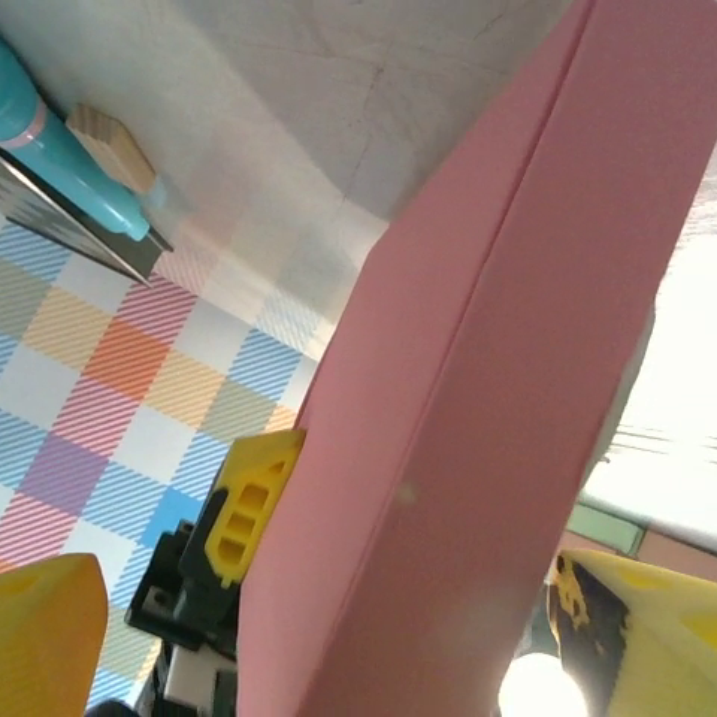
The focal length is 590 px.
Relative to the gripper, how far over to the left or right is the small wooden block at [105, 138] (centimeters)? Round it. Return JSON. Count right as positive.
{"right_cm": -12}

Distance of the small wooden block at [105, 138] from the lens (centimeters)? Round it. Return JSON.
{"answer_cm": 31}

To aim the TCP right at the small wooden block at [105, 138], is that up or down in the image? Return JSON.
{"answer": "up"}

